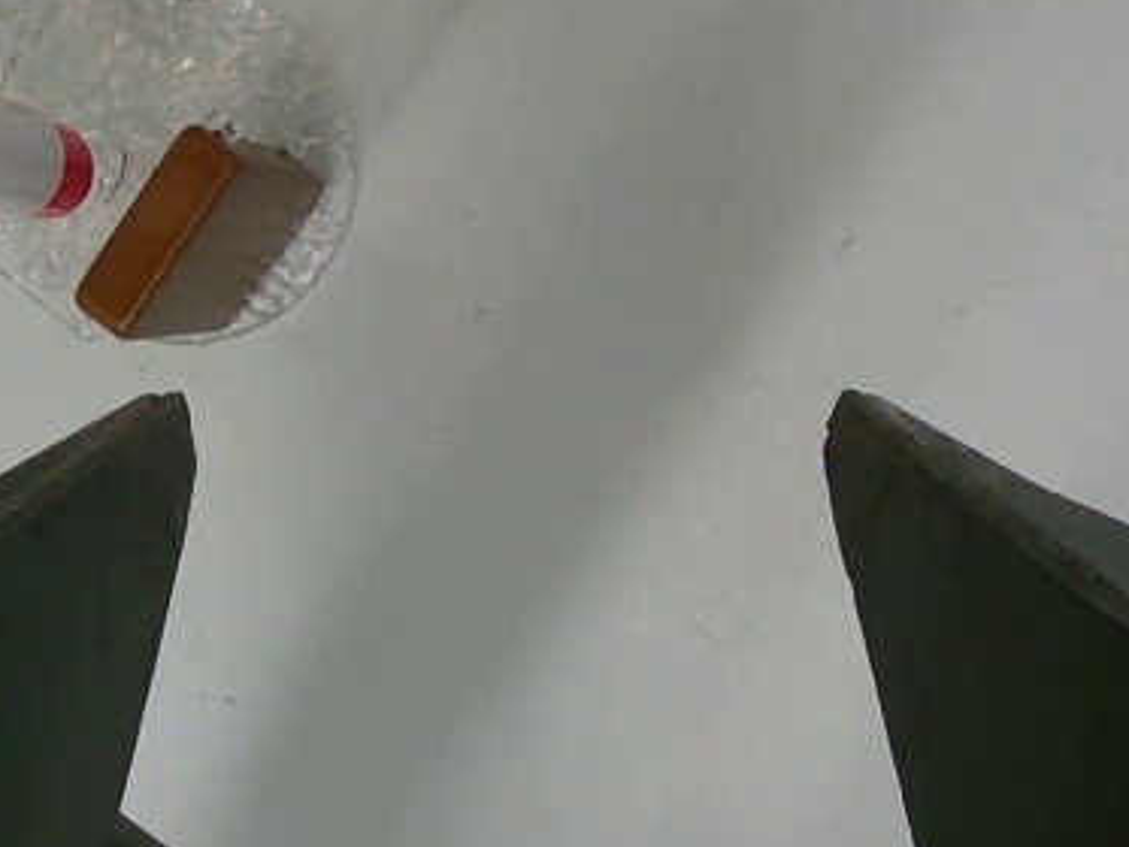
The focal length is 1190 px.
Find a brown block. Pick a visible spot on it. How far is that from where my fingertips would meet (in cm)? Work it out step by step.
Where the fingertips would meet: pixel (507, 418), depth ≈ 14.9 cm
Brown block: pixel (222, 207), depth ≈ 32.0 cm
Forward = object depth − fingertip depth = 32.0 − 14.9 = 17.1 cm
Right of the fingertips ≈ -7.8 cm
Down from the fingertips ≈ -3.8 cm
Distance = √(forward² + right² + down²) = √(17.1² + (-7.8)² + (-3.8)²) = 19.2 cm
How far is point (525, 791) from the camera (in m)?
0.38
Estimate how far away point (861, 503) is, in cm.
13.7
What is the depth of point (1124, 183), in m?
0.35
